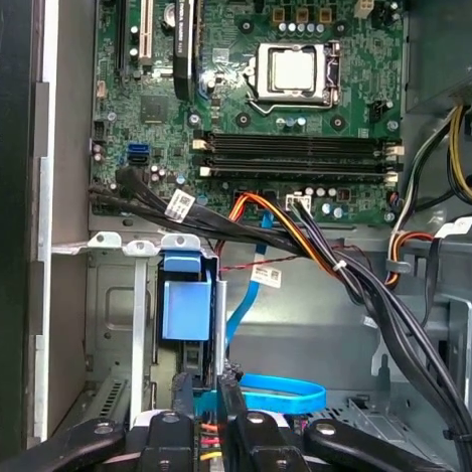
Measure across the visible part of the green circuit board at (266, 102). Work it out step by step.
Physical size ≈ 24.1 cm
Edge pixels: (96, 96), (400, 107)
Size in pixels = √((400 - 96)² + (107 - 96)²) = 304 px
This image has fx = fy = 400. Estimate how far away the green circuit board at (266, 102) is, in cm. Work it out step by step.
Depth = focal length · physical size / size in pixels = 400 · 24.1 / 304 = 31.7 cm
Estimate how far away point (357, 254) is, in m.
0.326
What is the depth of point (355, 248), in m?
0.324
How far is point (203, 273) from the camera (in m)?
0.189
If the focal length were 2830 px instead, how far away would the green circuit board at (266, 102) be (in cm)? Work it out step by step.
Depth = focal length · physical size / size in pixels = 2830 · 24.1 / 304 = 224.4 cm
